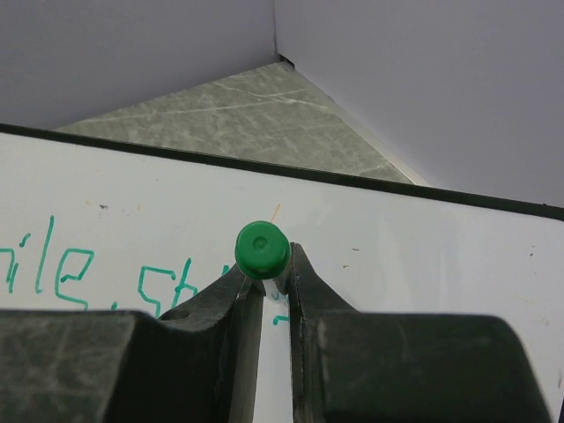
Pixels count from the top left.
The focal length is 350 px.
Which is farther out, the green marker at (262, 249) or the letters at (62, 276)? Farther: the letters
The surface at (23, 17) vs the surface at (525, 266), which is nearer the lens? That would be the surface at (525, 266).
Does the surface at (426, 198) lie farther from the camera than the surface at (10, 273)? Reply YES or NO. NO
How far is the green marker at (262, 249) from the letters at (62, 276)? About 7.2 inches apart.
Which is nearer to us in this shot, the surface at (474, 223) or the surface at (359, 28)? The surface at (474, 223).
